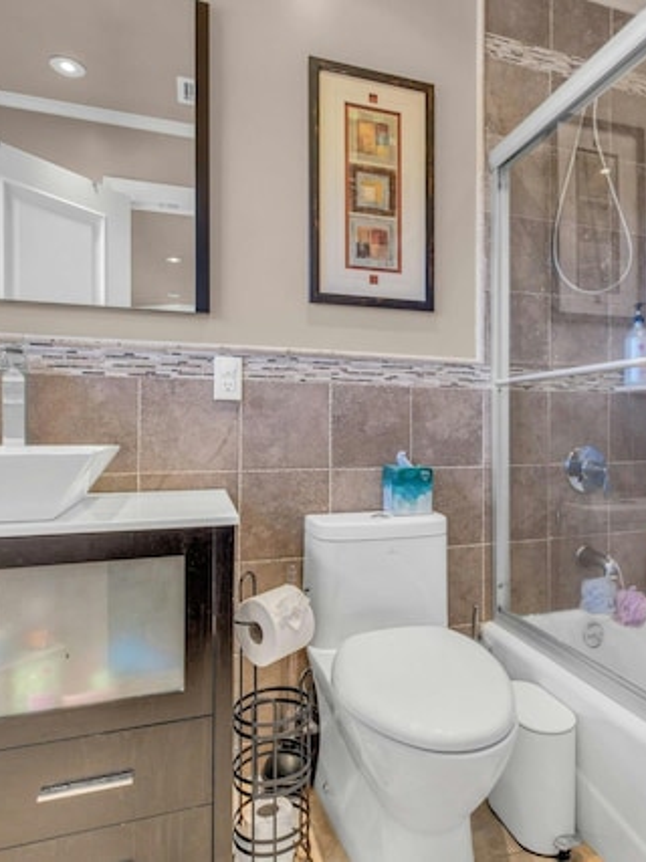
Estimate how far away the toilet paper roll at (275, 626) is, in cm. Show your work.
Opposite edges: (237, 639), (313, 612)
Actual span: about 19.2 cm
Span in the image = sqrt((313 - 237)^2 + (639 - 612)^2) = 81 px
Focal length: about 580 px
Distance from the camera = focal length * actual span / span in the image = 580 * 19.2 / 81 = 137.5 cm
